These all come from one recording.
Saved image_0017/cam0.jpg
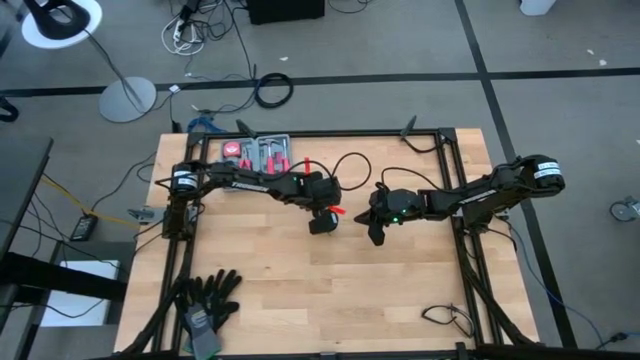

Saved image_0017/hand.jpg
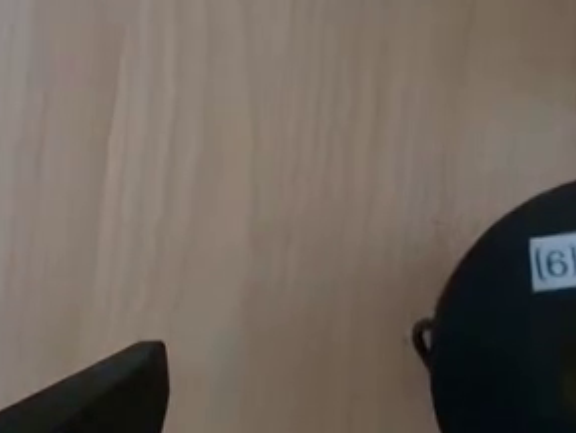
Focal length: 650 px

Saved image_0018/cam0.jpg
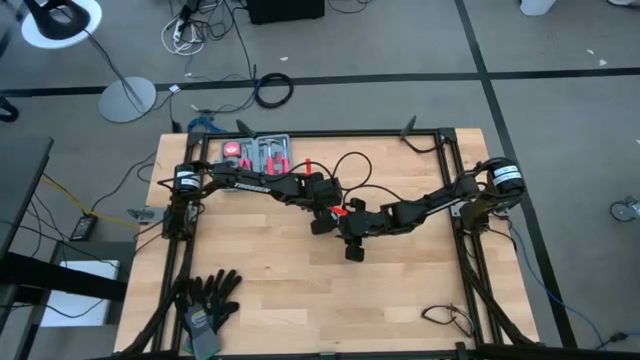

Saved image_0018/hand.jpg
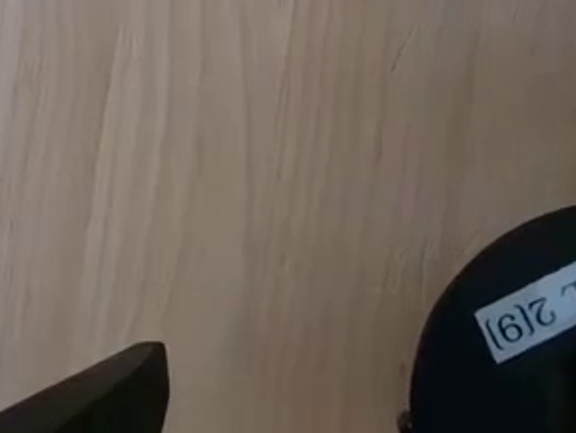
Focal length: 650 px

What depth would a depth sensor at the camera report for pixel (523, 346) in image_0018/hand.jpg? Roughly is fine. approximately 10 cm
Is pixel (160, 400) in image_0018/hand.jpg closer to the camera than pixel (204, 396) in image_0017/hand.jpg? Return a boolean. true
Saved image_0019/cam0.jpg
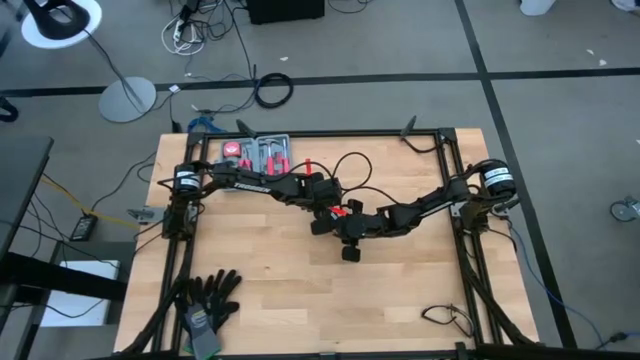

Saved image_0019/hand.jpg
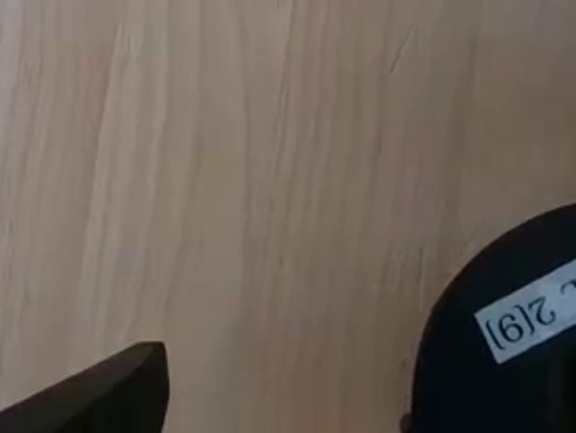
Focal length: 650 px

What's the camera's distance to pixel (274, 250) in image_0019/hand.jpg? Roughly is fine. approximately 15 cm
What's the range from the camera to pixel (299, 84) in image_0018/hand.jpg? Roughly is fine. approximately 15 cm
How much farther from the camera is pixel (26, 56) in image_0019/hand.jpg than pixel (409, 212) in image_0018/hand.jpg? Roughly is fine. 3 cm
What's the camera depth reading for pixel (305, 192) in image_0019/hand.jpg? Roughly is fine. approximately 15 cm
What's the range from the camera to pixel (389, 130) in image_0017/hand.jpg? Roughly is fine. approximately 15 cm
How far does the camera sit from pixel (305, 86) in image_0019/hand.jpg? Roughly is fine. approximately 15 cm
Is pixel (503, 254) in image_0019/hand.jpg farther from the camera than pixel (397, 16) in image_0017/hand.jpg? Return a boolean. false
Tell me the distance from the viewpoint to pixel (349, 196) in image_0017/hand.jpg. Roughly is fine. approximately 15 cm
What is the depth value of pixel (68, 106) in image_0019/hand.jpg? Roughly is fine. approximately 17 cm
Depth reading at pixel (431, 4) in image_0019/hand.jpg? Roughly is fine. approximately 15 cm
